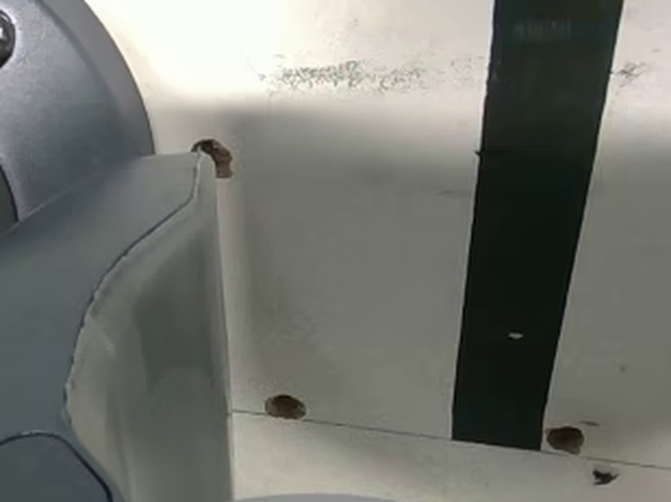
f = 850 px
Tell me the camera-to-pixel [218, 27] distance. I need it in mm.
155

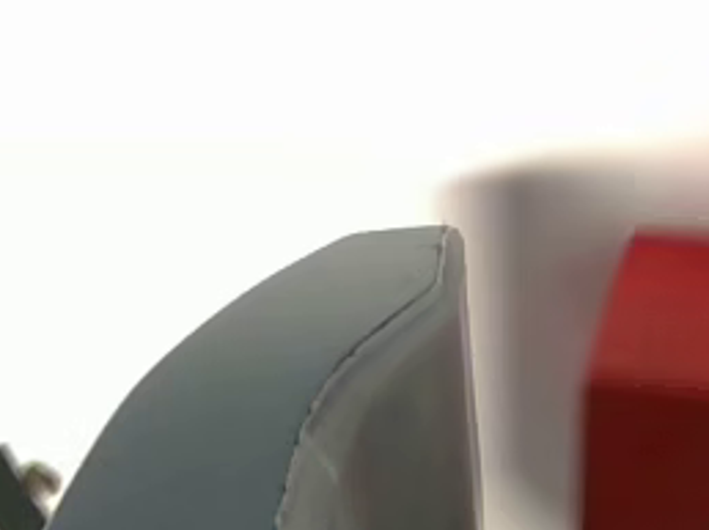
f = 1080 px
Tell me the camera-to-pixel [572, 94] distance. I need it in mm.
151

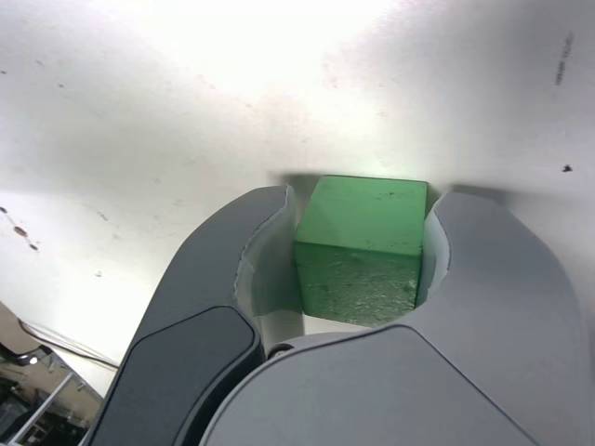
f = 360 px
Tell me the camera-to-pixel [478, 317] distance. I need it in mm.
63

